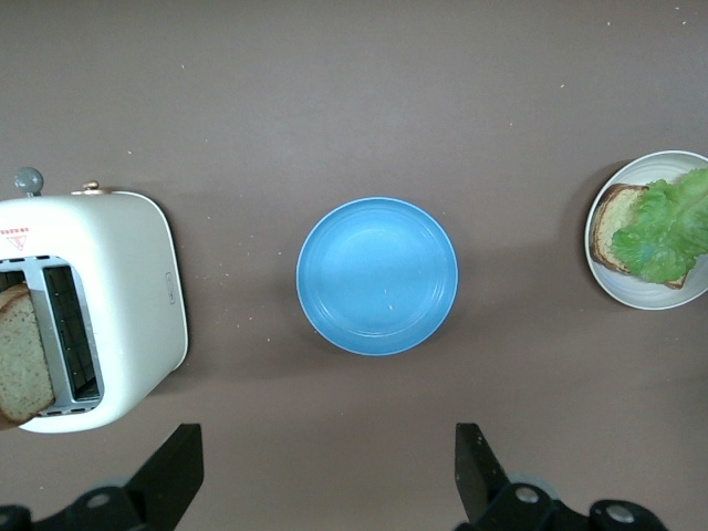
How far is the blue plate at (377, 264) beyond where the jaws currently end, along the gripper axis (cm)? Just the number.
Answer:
37.9
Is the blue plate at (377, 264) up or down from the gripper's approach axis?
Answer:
up
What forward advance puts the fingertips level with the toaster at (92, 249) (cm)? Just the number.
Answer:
21.8
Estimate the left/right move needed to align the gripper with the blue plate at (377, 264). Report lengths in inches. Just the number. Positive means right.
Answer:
+1.4
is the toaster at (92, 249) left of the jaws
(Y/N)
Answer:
Y
